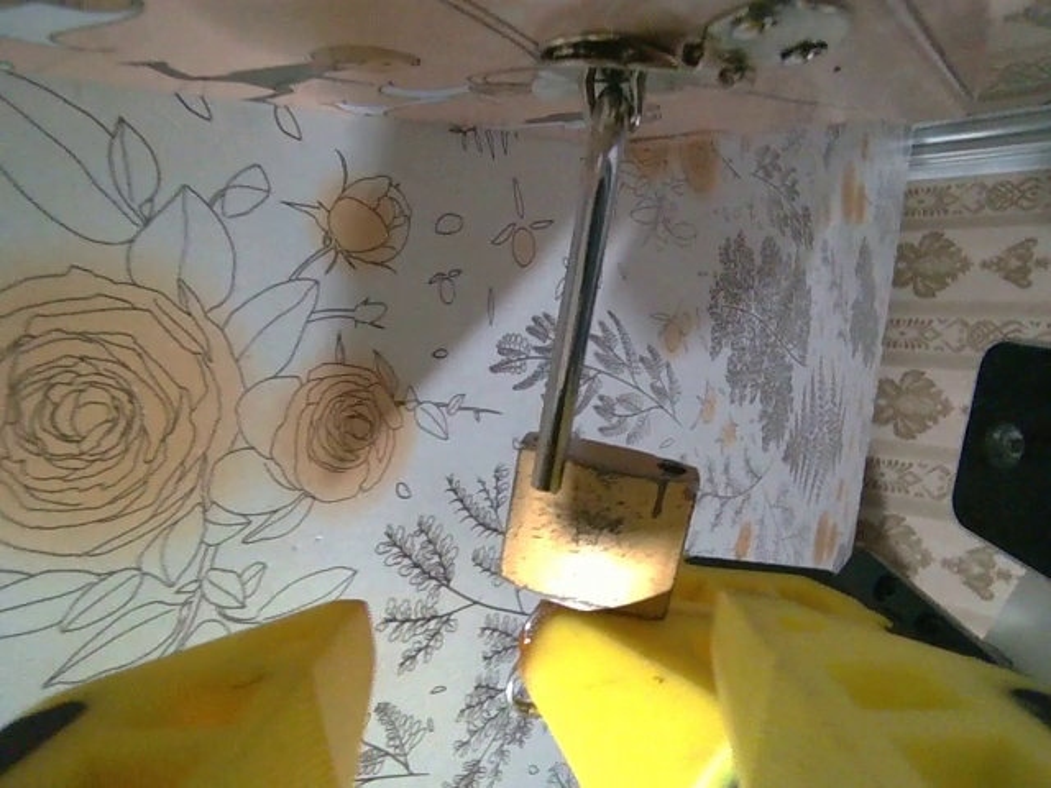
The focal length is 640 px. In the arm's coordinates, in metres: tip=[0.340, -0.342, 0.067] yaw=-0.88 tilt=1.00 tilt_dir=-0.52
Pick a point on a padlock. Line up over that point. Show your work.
Padlock: at (595, 536)
Where the gripper would land: (335, 558)
Gap right in the image: about 0.013 m
Gap up in the image: about 0.010 m
Image right, in the arm's axes = (cos(yaw), sin(yaw)) = (cos(-0.88), sin(-0.88)) = (0.637, -0.771)
Image up, in the arm's axes = (-sin(yaw), cos(yaw)) = (0.771, 0.637)
Move = gap right * image right + gap up * image up = 0.013 * (0.637, -0.771) + 0.010 * (0.771, 0.637) = (0.016, -0.004) m
Target = tip + move = (0.340, -0.342) + (0.016, -0.004) = (0.356, -0.346) m
Distance to move = sqrt(0.016^2 + (-0.004)^2) = 0.016 m
Lined up before the move (within 0.02 m)? 0.016 < 0.02, so yes
